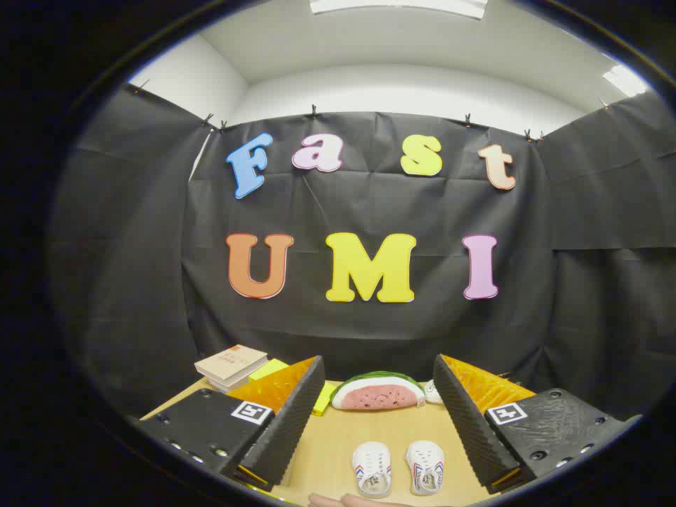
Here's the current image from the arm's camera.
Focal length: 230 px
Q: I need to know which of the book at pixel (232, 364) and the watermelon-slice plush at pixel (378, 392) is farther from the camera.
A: book
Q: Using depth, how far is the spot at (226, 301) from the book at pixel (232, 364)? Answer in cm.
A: 37.2
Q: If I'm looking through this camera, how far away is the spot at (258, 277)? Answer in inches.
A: 36.9
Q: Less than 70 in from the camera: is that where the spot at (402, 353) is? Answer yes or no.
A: Yes
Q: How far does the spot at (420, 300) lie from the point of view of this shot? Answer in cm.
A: 81.5
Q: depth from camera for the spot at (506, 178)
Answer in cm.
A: 79.6
